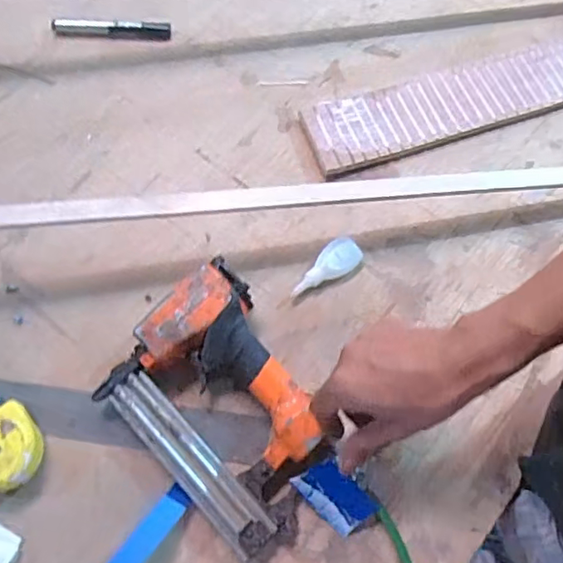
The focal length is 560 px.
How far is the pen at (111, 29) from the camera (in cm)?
69.0
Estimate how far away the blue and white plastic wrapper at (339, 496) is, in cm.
50.4
